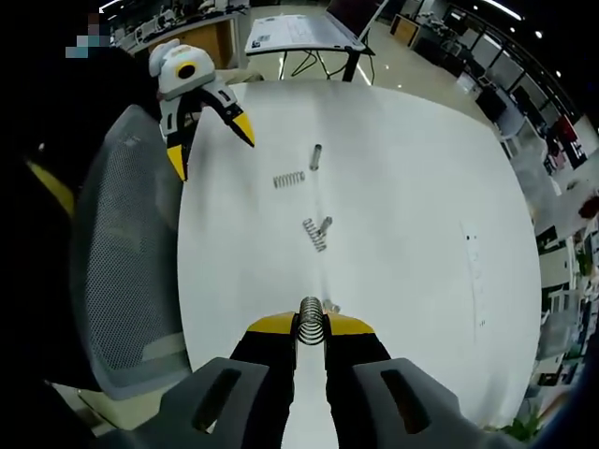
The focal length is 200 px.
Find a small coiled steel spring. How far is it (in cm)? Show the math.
Location: (316, 238)
Opposite edges: (307, 218), (323, 249)
Apparent size = sqrt((323 - 307)**2 + (249 - 218)**2) = 35 px
Real size ~ 5.5 cm
Depth = focal length * real size / apparent size = 200 * 5.5 / 35 = 31.4 cm
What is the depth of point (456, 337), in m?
0.274
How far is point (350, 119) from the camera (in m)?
0.399
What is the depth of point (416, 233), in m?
0.329
